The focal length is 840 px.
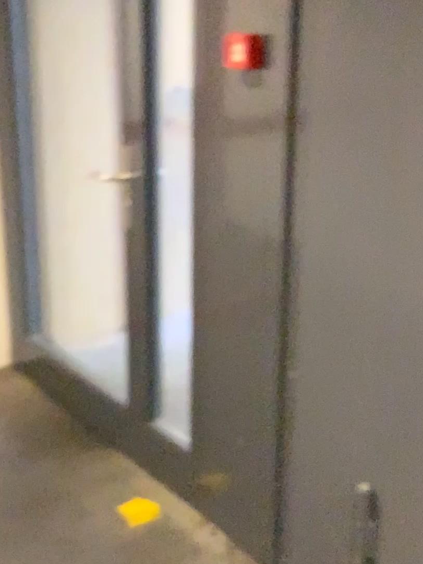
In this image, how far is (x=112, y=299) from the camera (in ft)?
13.7

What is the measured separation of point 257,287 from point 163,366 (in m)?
0.68

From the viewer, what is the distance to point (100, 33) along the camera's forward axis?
12.5 ft

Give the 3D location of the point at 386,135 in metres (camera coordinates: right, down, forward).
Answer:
(0.40, -0.34, 1.93)

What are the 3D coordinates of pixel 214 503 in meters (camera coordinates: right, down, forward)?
(0.01, 0.73, 2.77)

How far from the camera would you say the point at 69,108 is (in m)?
3.81

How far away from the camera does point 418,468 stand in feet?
6.63

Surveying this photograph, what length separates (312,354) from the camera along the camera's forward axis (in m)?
2.27

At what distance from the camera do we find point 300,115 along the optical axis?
2.16 meters

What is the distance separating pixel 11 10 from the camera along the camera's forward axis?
3.45m

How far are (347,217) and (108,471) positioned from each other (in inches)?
57.3

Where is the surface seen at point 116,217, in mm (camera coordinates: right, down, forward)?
(-455, -309, 4073)

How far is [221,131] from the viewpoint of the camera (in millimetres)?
2434

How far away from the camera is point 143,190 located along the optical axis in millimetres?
2864
